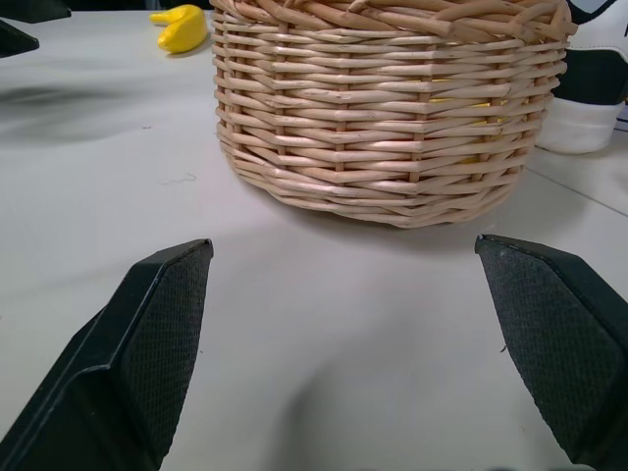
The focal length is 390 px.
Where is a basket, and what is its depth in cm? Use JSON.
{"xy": [391, 112], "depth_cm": 15.2}
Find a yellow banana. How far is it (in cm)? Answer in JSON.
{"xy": [183, 33], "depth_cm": 43.8}
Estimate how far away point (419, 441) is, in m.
0.116
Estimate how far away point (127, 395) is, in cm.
5.8
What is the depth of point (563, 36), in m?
0.160
